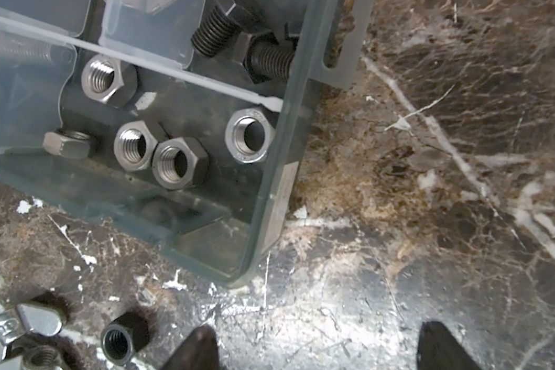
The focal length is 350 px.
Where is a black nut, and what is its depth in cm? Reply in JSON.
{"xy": [126, 335], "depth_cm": 18.5}
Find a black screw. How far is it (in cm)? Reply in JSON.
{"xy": [234, 17], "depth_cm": 15.8}
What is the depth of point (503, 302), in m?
0.15
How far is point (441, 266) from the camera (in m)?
0.16
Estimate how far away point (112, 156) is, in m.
0.20
